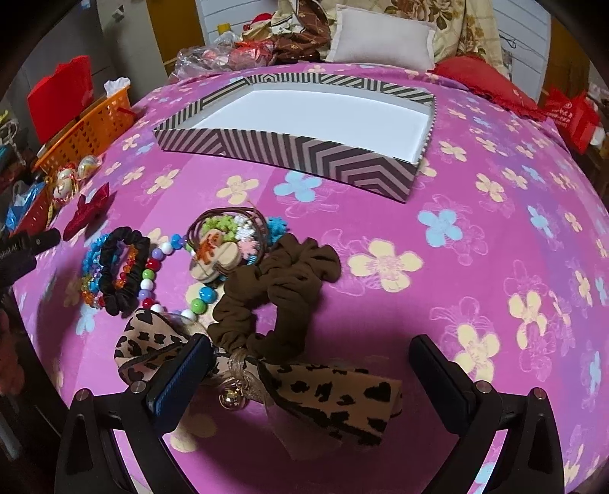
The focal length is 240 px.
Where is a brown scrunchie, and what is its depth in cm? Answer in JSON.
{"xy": [288, 278], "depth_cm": 11.5}
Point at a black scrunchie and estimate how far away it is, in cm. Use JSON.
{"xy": [123, 301], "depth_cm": 12.6}
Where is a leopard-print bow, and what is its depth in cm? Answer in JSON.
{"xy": [301, 393], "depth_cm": 8.0}
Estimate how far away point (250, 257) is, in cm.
13.0
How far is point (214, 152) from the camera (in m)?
0.214
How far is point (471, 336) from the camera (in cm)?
10.8
